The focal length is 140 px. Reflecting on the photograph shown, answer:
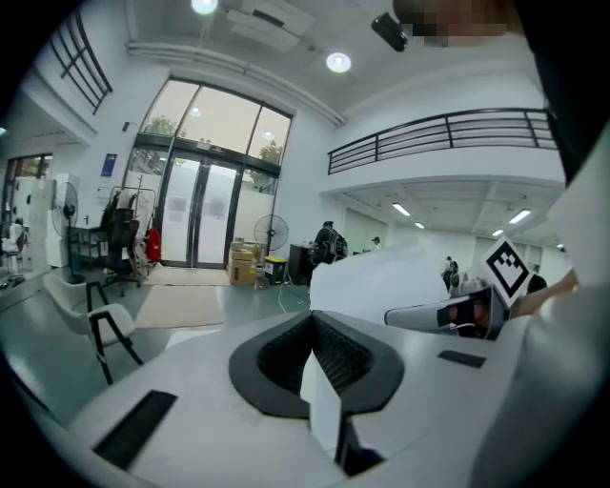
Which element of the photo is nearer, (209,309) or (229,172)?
(209,309)

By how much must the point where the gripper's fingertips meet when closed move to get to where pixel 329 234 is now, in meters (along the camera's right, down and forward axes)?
(0.359, -0.181, 2.457)

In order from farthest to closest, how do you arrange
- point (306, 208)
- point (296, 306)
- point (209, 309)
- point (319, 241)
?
point (306, 208)
point (319, 241)
point (296, 306)
point (209, 309)

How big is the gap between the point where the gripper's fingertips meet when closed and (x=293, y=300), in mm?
2453

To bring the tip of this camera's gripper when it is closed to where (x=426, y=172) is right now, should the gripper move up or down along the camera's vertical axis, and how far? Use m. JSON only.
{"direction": "up", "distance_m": 1.214}

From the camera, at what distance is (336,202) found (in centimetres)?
455.9

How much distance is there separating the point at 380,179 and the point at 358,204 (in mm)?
2635

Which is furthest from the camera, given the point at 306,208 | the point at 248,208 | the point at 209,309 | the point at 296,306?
the point at 306,208

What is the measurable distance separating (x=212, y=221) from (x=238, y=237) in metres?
0.71

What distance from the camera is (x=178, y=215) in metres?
2.38

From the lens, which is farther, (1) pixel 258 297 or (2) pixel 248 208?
(2) pixel 248 208

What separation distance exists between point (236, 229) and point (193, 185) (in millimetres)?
1371

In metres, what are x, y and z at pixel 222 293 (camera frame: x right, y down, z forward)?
(-1.413, 0.839, 2.076)

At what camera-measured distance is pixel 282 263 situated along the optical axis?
9.694ft

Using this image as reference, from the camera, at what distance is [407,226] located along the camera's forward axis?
19.383 feet

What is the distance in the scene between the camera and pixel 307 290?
2.92 metres

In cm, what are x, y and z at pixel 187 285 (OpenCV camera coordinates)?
(-204.9, 73.5, 194.5)

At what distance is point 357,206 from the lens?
5.15 meters

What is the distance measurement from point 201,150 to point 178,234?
1898 mm

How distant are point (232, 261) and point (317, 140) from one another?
4038 millimetres

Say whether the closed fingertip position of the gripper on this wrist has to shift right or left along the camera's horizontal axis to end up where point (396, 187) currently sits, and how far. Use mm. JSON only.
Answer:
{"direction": "right", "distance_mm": 1972}

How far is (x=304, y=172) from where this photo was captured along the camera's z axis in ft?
12.30

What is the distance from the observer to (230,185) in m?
2.94

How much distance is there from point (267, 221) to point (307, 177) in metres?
1.73

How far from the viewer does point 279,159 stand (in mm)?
3542

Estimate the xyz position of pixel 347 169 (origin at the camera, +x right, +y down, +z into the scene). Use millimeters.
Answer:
(964, -1831, 3324)

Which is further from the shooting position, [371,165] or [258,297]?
[371,165]
